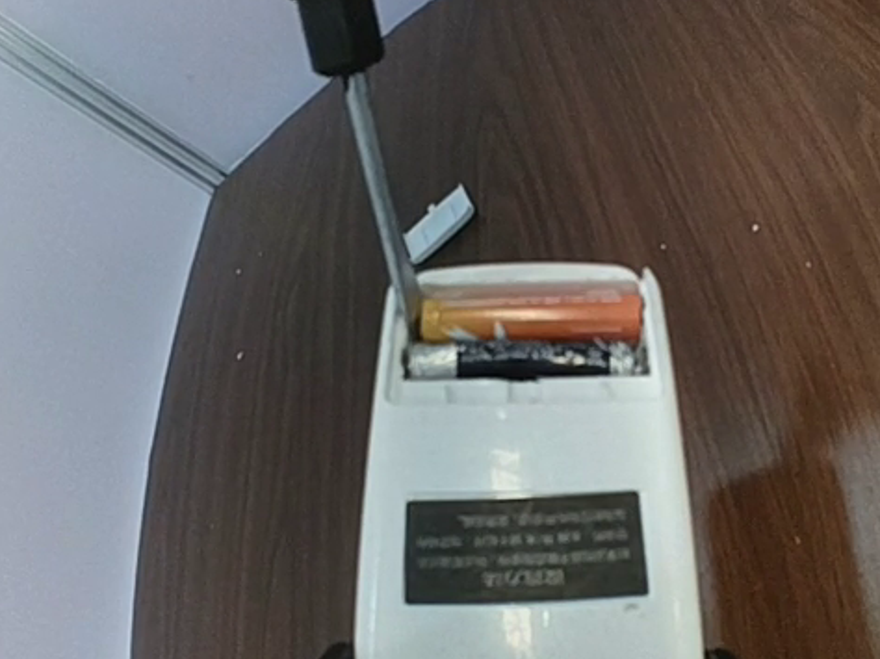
Which has the larger depth value, the dark label or the orange battery at pixel x=559, y=312?
Answer:
the orange battery
So how far away from us is the dark battery at pixel x=502, y=359 in this picture? Round it.
Answer:
about 11 centimetres
The orange battery at pixel x=559, y=312 — how long is it? Round it.
Answer:
about 4 centimetres
Quick question, how long is the dark label? Round it.
Answer:
about 4 centimetres
